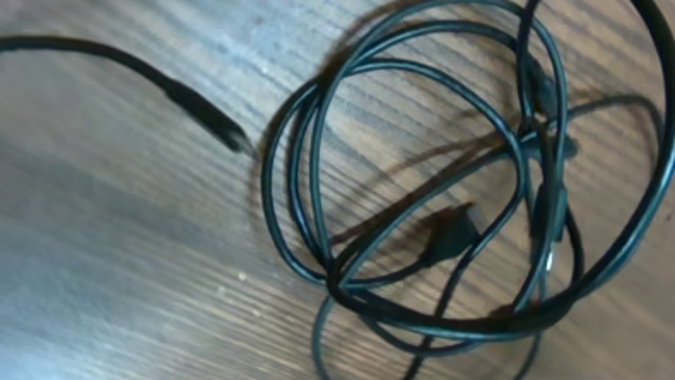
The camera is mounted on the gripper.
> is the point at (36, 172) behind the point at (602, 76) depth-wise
No.
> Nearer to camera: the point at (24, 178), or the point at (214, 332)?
The point at (24, 178).
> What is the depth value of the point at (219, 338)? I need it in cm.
24.6 centimeters.
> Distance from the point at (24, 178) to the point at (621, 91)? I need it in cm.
28.4 centimeters.
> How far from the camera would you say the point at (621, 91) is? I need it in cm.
29.5 centimeters.
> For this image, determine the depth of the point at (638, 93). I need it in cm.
29.9 centimeters.
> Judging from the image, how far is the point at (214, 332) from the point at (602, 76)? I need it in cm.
23.1 centimeters.
